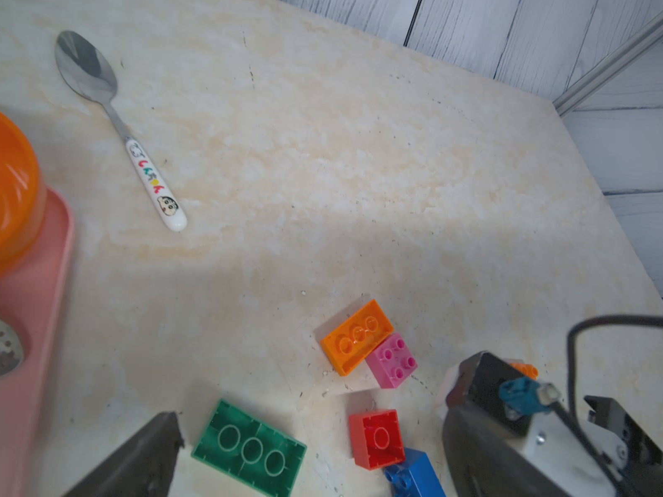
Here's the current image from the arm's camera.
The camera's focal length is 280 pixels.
Could you estimate how far the long green brick seen at <248, 448> is from the fingertips of the gripper? Round it. Don't use digits.
=> eleven centimetres
Along the gripper's pointing direction, how far is the fingertip plane from the pink brick seen at <391, 360>? Round it. Don't use digits.
=> eleven centimetres
Exercise: find the lateral displacement from the fingertips to the pink brick seen at <391, 360>. Round it. Don't use digits.
=> right: seven centimetres
